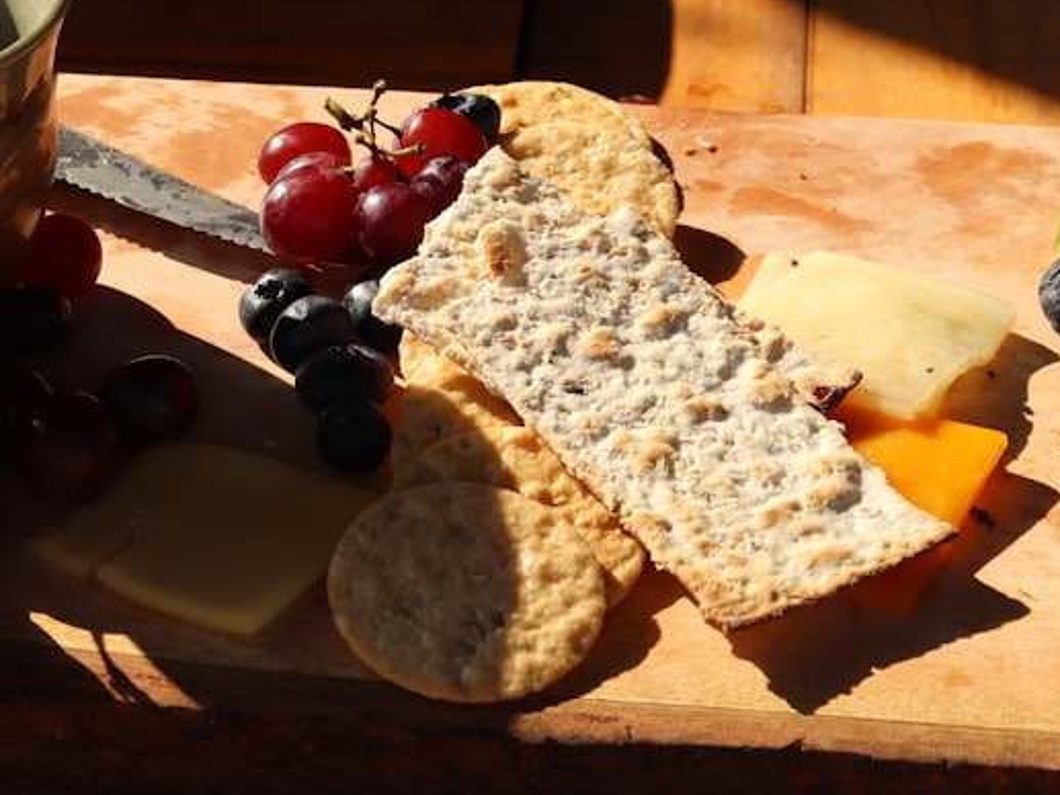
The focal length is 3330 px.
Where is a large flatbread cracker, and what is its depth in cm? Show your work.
Location: (653, 396)
Opposite edges: (439, 216), (866, 576)
Size in the image = √((866 − 439)² + (576 − 216)²) = 559 px
Actual size ≈ 11.1 cm
Depth = focal length × actual size ÷ size in the image = 3330 × 11.1 ÷ 559 = 66.1 cm
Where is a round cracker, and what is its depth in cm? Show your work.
Location: (466, 593)
Opposite edges: (329, 572), (605, 613)
Size in the image = √((605 − 329)² + (613 − 572)²) = 279 px
Actual size ≈ 5.3 cm
Depth = focal length × actual size ÷ size in the image = 3330 × 5.3 ÷ 279 = 63.3 cm
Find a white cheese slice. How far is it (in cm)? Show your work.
Location: (208, 533)
Opposite edges: (31, 546), (372, 496)
Size in the image = √((372 − 31)² + (546 − 496)²) = 345 px
Actual size ≈ 6.7 cm
Depth = focal length × actual size ÷ size in the image = 3330 × 6.7 ÷ 345 = 64.7 cm
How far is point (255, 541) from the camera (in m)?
0.65
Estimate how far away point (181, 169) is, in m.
0.77
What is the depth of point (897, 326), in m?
0.68
